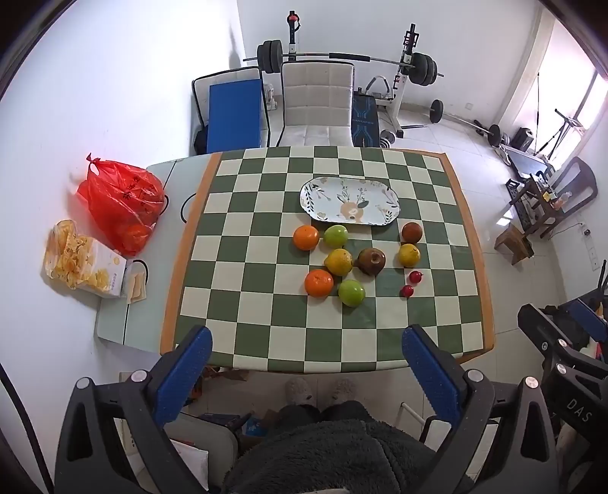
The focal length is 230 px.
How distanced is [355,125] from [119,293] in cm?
184.2

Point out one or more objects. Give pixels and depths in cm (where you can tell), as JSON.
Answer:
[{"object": "brown-red apple", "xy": [371, 260], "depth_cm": 49.3}, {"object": "empty floral oval plate", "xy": [376, 189], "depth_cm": 62.0}, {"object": "chips box", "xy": [81, 262]}, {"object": "red plastic bag", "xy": [117, 201], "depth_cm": 45.2}, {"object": "white chair", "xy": [316, 99], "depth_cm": 107.2}, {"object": "dark round fruit", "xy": [412, 231], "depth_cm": 53.1}]

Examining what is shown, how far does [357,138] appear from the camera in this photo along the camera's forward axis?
5.150 ft

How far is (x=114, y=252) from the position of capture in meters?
0.50

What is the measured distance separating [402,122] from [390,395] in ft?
7.69

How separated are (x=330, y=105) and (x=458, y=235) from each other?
99.8 centimetres

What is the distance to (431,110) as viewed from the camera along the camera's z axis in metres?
1.90

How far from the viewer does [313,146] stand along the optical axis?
0.72 meters

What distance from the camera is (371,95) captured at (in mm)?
1742

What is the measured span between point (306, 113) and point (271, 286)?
3.577 ft

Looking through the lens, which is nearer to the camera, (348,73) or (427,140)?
(348,73)

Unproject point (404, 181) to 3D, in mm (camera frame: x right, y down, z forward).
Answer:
(307, -238, 654)

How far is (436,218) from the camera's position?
0.60m

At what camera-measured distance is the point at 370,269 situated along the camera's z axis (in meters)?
0.50

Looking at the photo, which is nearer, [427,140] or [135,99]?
[135,99]

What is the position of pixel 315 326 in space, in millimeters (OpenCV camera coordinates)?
(19, 148, 489)

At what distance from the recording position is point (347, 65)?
0.88 m

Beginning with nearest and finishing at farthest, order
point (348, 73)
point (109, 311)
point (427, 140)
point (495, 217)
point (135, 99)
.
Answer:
1. point (109, 311)
2. point (135, 99)
3. point (348, 73)
4. point (495, 217)
5. point (427, 140)
